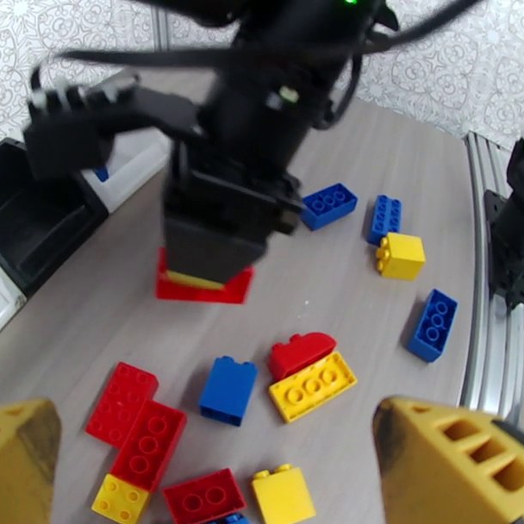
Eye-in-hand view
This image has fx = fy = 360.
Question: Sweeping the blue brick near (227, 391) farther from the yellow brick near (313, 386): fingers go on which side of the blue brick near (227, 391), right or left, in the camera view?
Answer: right

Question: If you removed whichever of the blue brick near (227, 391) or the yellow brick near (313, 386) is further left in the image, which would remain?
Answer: the yellow brick

